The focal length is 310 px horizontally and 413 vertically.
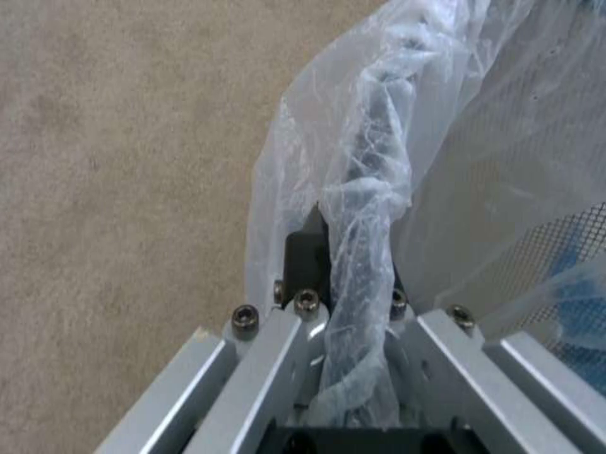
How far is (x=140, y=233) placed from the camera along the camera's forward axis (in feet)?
1.229

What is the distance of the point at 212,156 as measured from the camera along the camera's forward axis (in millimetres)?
417

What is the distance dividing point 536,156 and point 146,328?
370 millimetres

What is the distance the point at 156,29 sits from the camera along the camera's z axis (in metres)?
0.487

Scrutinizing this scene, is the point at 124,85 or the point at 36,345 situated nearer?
the point at 36,345

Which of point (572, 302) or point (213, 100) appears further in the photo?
point (213, 100)

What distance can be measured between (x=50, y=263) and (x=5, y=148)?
154mm

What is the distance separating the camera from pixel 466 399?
71 millimetres

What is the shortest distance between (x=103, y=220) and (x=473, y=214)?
401 mm

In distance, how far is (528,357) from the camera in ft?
0.247

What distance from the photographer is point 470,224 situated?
0.216m

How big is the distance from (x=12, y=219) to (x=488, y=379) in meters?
0.500

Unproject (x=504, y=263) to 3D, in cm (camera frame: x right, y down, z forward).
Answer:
(13.9, 1.8, 21.3)

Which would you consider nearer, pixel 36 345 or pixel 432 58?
pixel 432 58

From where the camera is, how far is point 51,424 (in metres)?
0.304

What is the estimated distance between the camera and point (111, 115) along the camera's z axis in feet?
1.405

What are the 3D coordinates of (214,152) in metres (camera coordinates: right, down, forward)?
(-0.123, -0.079, 0.419)

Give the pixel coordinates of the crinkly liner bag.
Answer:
(366, 208)
